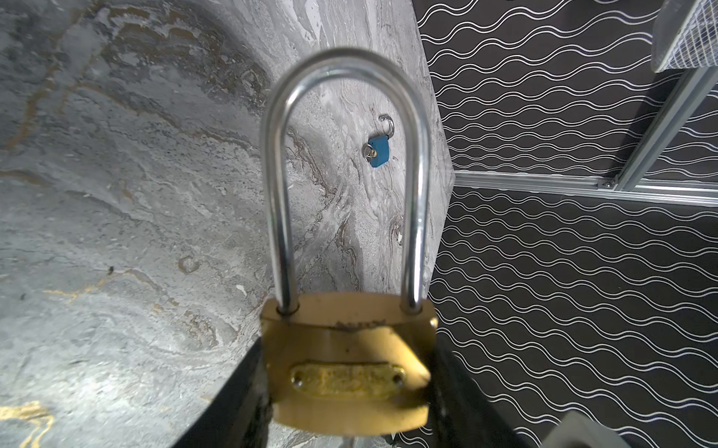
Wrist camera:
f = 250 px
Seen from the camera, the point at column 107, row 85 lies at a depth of 131 millimetres.
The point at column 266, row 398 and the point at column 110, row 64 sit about 169 millimetres from each other.
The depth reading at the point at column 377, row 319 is 76 millimetres.
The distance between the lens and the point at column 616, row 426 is 481 millimetres.
